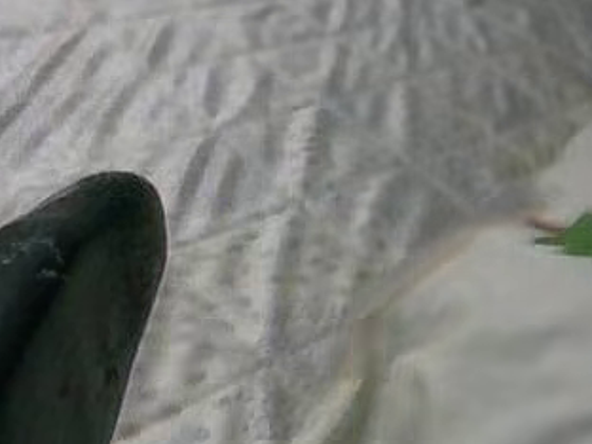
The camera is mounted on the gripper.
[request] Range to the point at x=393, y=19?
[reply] 71.6cm
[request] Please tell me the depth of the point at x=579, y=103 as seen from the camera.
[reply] 64.1cm
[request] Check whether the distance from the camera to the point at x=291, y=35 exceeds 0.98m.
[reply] no
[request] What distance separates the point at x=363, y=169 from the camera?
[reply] 53.0cm
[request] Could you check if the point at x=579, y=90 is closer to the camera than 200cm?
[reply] yes
